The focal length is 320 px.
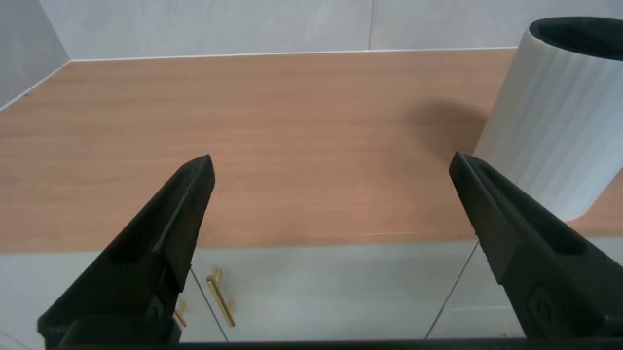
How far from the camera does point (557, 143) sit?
320mm

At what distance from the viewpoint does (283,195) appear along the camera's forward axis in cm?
40.5

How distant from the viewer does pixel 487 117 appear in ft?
1.811

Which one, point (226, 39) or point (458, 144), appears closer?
point (458, 144)

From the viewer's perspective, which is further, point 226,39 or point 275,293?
point 226,39

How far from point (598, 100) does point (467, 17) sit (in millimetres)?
578

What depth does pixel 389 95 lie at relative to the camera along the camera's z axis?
2.023 ft

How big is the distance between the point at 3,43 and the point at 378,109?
2.403 ft

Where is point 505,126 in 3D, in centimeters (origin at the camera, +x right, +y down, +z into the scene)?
(22.6, -5.7, 36.7)

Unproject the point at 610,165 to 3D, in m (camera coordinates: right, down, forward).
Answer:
(0.306, -0.010, 0.320)

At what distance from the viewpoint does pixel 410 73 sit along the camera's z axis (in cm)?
70.0

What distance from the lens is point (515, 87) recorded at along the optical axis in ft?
1.137

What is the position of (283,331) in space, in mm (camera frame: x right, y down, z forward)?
(-51, 280, 566)

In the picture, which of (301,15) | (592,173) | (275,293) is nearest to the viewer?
(592,173)

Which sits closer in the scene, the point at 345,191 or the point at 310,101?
the point at 345,191

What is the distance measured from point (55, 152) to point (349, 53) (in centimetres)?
63.7

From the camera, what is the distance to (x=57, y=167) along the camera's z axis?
0.455 metres

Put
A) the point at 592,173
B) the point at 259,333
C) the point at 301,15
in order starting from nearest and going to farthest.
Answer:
the point at 592,173 < the point at 259,333 < the point at 301,15

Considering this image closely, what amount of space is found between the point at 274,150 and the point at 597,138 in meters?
0.376

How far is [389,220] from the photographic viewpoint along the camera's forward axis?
0.373 m

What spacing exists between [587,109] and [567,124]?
0.068 feet

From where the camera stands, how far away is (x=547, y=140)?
324 mm

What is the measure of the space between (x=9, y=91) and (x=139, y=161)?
0.403 meters
